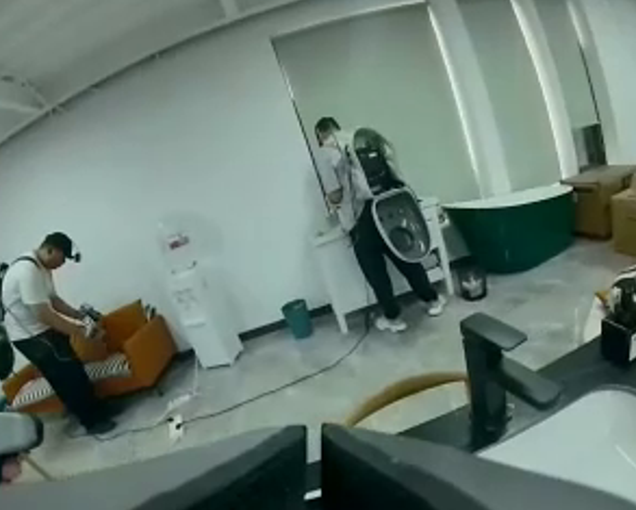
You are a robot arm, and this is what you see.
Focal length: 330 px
What's the distance to pixel [328, 383] from the camera position? Tell me briefly.
Answer:
193 centimetres or so.
What's the distance to pixel [207, 231] from the camera position? Tell me briefly.
Answer:
270 centimetres or so.
What's the distance to pixel [61, 202] from the camera position? Tell me briefly.
Answer:
251 centimetres or so.
